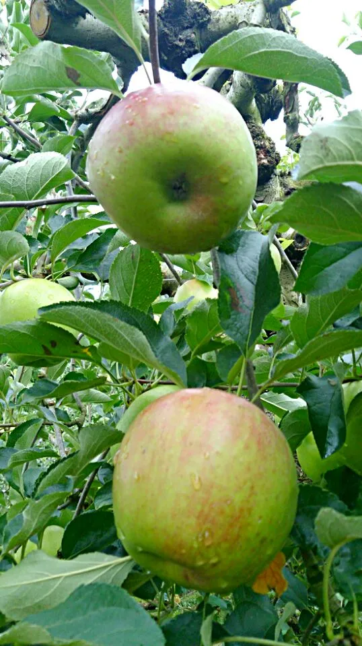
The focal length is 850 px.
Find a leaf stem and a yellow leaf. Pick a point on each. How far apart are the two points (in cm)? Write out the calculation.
Leaf stem: at (326, 590), depth: about 37.1 cm
Yellow leaf: at (272, 577), depth: about 40.9 cm
Offset across the image: about 2.1 cm
Depth offset = 40.9 - 37.1 = 3.8 cm
Total distance = sqrt(offset across the image^2 + depth offset^2) = sqrt(2.1^2 + 3.8^2) = 4.3 cm
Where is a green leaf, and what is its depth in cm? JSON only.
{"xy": [274, 59], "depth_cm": 39.4}
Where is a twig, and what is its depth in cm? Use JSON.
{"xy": [88, 486], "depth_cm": 53.2}
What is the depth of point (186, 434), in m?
0.345
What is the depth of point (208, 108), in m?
0.371
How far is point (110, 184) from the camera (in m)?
0.377
